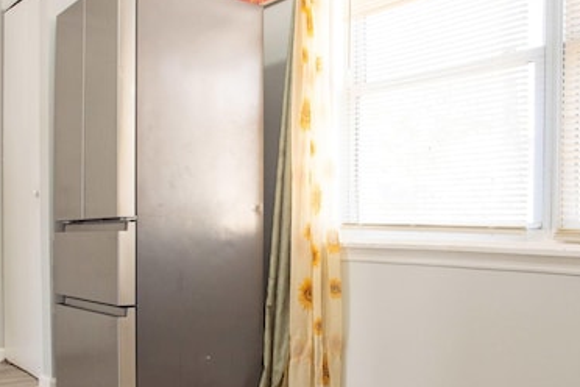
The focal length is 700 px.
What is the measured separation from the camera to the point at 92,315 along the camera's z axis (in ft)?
9.00

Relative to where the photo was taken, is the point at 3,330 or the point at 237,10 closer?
the point at 237,10

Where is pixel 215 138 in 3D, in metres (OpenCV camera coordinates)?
(-0.30, -0.22, 2.85)

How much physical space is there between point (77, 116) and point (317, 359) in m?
1.42

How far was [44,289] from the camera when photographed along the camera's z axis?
3255mm

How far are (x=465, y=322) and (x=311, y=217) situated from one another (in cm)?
75

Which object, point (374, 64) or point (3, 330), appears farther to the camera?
point (3, 330)

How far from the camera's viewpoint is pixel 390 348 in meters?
2.69

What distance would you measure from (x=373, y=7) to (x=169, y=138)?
98 cm

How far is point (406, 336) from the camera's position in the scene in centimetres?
264

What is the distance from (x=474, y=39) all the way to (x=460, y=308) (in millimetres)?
939

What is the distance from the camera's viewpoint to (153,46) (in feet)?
8.89

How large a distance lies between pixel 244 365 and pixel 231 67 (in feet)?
4.02

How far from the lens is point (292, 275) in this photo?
2838 mm

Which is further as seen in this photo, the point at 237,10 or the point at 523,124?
the point at 237,10

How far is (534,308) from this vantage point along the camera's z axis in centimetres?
222

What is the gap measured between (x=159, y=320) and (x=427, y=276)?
101 centimetres

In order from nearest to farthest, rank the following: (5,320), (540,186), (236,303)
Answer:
(540,186), (236,303), (5,320)

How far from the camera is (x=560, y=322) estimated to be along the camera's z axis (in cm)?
215

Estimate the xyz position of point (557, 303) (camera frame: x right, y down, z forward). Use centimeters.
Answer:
(80, 33, 216)

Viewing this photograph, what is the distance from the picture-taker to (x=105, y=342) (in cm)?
264

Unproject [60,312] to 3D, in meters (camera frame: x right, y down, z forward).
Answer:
(-1.02, 0.53, 3.02)

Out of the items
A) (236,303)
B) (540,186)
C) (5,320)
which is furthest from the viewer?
(5,320)
